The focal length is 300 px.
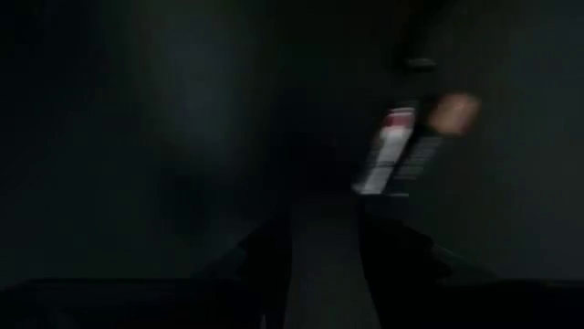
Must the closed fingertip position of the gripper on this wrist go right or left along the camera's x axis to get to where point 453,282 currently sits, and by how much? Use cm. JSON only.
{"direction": "right", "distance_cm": 1.9}

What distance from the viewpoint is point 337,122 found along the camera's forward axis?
13.6cm

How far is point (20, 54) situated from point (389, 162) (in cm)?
16.6

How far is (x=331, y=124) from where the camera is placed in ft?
0.446

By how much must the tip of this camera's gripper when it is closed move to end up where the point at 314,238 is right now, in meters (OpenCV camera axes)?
(-0.001, 0.016, 0.033)

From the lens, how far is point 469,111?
137mm

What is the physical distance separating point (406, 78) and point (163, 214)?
128 mm

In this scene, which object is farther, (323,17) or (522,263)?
(522,263)

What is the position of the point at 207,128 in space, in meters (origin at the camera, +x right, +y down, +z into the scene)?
(-0.039, -0.017, 0.133)

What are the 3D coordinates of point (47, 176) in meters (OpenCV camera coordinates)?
(-0.111, 0.005, 0.132)

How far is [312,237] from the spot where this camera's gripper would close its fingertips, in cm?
3.7

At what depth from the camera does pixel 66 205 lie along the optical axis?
134 mm

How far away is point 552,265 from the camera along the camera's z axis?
0.495 feet

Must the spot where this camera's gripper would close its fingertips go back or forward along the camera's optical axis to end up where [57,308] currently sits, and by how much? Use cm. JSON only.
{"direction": "back", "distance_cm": 7.3}

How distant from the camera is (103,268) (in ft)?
0.456

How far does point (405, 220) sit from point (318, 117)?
0.215ft

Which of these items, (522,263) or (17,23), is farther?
(522,263)

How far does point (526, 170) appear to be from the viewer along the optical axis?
0.471ft

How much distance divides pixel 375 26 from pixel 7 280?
0.672 ft

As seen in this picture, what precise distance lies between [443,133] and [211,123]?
0.352 ft

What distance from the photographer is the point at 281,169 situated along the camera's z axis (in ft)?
0.451

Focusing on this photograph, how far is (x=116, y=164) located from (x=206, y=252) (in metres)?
0.058

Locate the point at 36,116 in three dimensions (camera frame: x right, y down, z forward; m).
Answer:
(-0.113, -0.022, 0.129)

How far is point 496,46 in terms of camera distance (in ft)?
0.442
